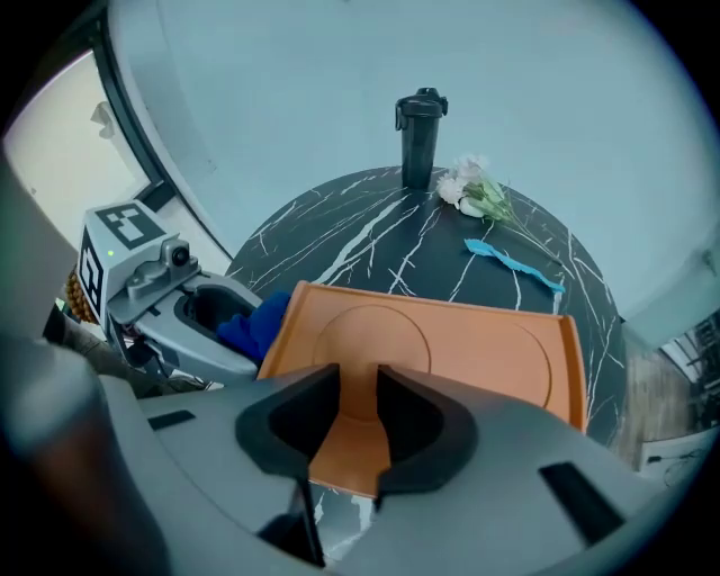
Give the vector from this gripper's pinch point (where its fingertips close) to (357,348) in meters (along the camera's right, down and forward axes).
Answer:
(0.005, -0.009, 0.008)

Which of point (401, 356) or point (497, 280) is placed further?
point (497, 280)

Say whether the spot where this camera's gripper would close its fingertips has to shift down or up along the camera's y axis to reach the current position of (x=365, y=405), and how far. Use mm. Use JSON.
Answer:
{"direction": "down", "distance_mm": 25}

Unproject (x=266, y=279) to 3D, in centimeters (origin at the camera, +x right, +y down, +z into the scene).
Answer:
(-15.6, -0.9, 25.9)

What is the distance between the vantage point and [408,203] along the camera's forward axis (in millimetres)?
331

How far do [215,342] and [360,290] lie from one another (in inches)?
4.52

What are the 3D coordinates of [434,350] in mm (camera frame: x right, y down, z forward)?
(51, 45, 106)

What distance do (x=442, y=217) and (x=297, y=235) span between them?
28.2cm

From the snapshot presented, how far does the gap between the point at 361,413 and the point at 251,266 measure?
0.300 metres

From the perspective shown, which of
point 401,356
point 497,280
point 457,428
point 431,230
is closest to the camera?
point 457,428

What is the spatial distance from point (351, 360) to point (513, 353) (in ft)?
0.390

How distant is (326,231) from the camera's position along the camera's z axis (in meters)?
0.307

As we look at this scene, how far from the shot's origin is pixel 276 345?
0.112 meters

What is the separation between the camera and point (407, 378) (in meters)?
0.083

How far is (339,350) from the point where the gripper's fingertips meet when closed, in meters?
0.013

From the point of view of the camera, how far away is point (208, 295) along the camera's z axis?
0.422 feet

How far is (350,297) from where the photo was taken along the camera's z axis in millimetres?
136

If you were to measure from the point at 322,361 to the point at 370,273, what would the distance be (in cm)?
15.0

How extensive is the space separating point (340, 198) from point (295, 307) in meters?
0.330

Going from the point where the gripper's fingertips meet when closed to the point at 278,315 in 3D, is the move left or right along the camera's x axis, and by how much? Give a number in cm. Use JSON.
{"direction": "left", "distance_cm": 5.5}

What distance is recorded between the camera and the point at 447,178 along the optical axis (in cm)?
28.6

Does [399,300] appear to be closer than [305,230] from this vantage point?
Yes

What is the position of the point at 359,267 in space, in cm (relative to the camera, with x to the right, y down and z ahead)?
(-0.2, -2.6, 24.7)

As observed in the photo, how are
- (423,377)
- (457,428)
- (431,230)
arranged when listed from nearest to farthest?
(457,428) → (423,377) → (431,230)

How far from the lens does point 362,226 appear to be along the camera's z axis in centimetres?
30.1

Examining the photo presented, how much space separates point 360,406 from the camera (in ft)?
0.338

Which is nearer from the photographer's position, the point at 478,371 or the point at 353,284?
the point at 478,371
